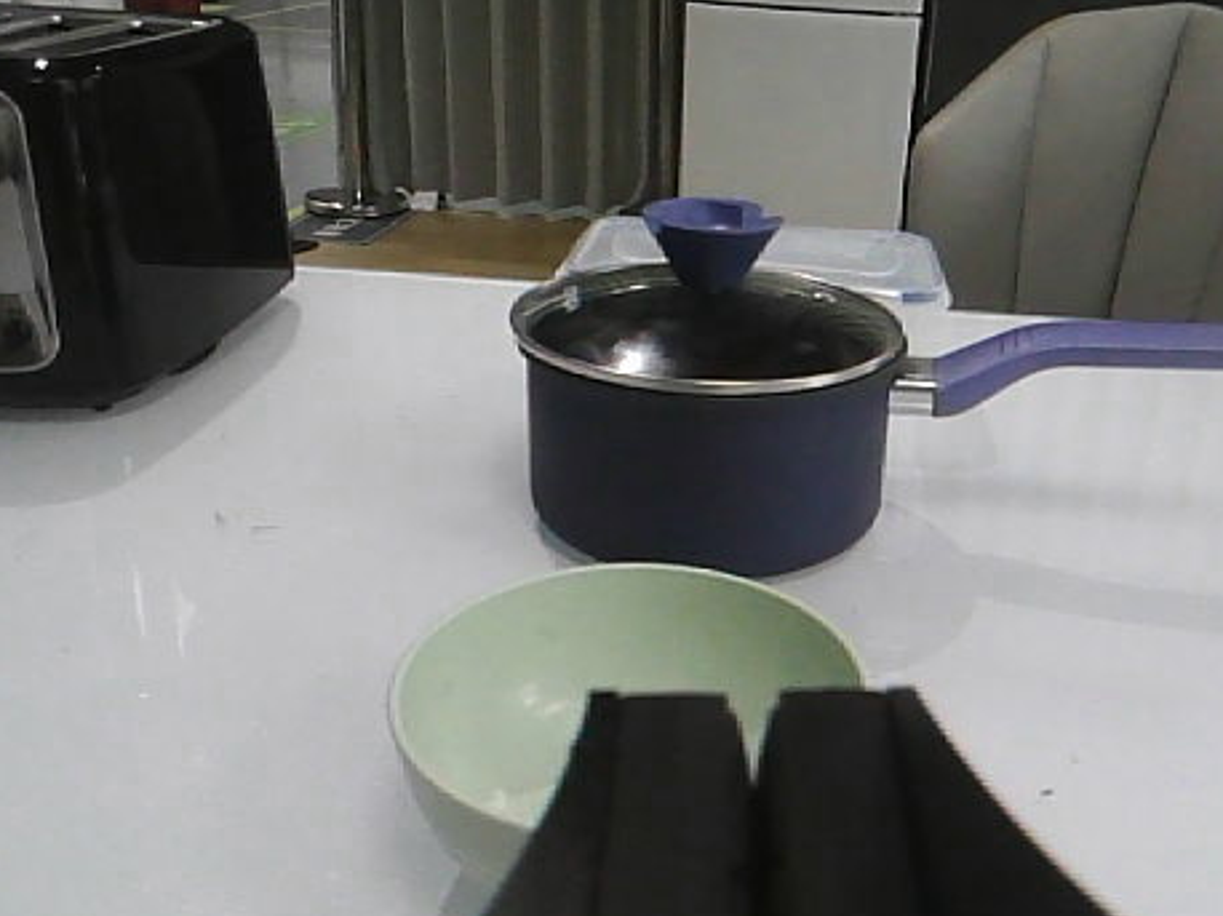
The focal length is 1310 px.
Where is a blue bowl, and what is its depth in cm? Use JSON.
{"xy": [711, 239], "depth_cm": 54.9}
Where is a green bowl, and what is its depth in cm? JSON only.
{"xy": [490, 693], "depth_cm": 41.9}
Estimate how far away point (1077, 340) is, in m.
0.564
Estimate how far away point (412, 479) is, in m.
0.627
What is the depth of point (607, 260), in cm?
70.4
